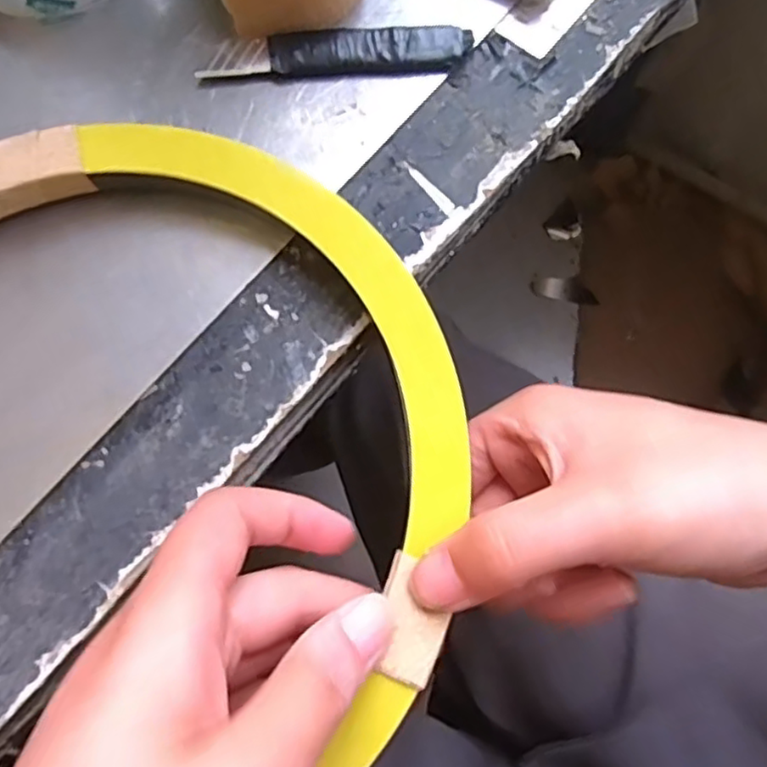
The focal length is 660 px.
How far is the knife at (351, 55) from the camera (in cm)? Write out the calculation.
Edge pixels: (214, 57), (472, 48)
Physical size across the line of sight ~ 9.9 cm
Size in the image = sqrt((472 - 214)**2 + (57 - 48)**2) = 258 px
Depth = focal length * physical size / size in the image = 660 * 9.9 / 258 = 25.3 cm
